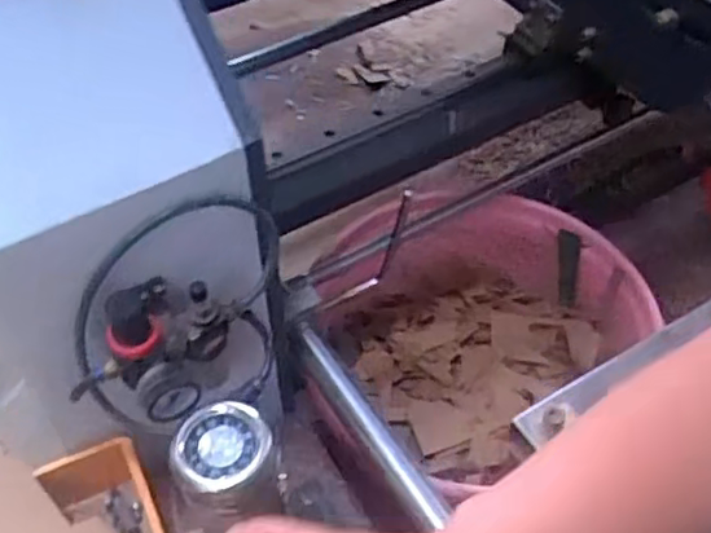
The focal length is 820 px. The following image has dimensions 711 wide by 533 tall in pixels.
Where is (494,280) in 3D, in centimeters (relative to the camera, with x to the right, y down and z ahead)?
(18.6, 1.8, 110.1)

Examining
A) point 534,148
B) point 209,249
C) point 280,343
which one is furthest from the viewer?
point 534,148

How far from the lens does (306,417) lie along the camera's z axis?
31.41 inches

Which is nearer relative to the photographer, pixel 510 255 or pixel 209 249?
pixel 209 249

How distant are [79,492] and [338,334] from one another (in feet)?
1.34

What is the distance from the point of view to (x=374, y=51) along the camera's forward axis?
196.4 centimetres

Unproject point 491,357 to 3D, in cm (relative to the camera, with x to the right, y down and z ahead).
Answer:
(16.7, 11.2, 100.8)

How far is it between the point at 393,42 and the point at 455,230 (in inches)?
39.11

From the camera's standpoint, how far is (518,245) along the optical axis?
3.578ft

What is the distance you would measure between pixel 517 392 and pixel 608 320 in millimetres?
154

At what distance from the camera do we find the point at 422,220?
102.7 centimetres

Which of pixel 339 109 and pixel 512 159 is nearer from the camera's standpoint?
pixel 512 159

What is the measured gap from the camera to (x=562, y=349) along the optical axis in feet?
3.31

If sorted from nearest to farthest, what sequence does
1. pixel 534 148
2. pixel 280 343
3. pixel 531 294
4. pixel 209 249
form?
1. pixel 209 249
2. pixel 280 343
3. pixel 534 148
4. pixel 531 294

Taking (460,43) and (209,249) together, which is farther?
(460,43)

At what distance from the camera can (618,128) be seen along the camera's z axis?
100.8 cm

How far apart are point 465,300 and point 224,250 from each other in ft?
1.72

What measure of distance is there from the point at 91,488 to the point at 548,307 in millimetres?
612

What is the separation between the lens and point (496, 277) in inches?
43.33

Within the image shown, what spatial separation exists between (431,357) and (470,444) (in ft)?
0.42

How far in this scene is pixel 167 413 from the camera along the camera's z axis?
23.97 inches

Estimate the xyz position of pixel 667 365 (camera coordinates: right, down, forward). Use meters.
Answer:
(0.146, 0.046, 0.385)

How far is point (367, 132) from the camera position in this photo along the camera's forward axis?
2.948 ft
